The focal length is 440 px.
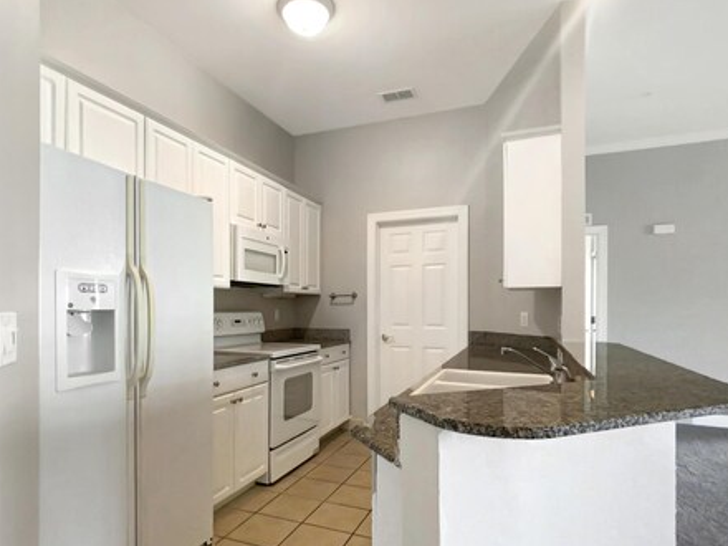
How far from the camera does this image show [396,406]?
92cm

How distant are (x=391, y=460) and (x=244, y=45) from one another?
9.82ft

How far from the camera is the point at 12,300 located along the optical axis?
3.56 ft

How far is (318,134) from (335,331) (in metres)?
2.00

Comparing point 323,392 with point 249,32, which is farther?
point 323,392

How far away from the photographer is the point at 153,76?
285 cm

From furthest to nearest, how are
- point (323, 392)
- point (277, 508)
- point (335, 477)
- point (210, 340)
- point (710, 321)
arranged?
point (710, 321)
point (323, 392)
point (335, 477)
point (277, 508)
point (210, 340)

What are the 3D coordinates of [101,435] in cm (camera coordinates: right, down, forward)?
(-98, 61, 151)

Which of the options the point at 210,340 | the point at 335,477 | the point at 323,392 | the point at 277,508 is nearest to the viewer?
the point at 210,340

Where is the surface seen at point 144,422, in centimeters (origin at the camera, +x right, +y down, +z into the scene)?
(-91, 62, 170)

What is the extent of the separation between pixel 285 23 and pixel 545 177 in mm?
1858

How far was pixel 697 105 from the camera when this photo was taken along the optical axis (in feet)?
13.8

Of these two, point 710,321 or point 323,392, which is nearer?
point 323,392

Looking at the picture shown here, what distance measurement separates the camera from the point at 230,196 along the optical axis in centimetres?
315

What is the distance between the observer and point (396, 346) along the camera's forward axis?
4182 millimetres

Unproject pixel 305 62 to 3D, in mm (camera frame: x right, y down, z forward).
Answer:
(-448, -1513, 3316)

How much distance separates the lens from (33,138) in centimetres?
130

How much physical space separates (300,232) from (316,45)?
4.99 feet

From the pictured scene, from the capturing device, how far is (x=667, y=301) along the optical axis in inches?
186

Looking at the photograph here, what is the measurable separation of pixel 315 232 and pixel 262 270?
3.55 ft

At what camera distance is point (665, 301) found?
472 centimetres

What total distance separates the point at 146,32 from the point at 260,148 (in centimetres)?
139

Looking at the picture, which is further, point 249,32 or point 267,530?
point 249,32
